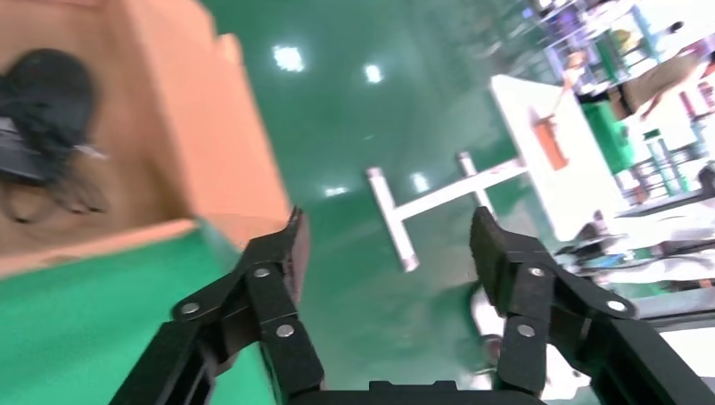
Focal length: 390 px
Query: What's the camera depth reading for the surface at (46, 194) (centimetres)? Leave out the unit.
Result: 30.8
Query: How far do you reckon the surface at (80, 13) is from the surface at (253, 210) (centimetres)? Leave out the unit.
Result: 25.1
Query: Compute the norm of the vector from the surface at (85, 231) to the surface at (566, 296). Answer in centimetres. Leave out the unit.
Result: 35.0
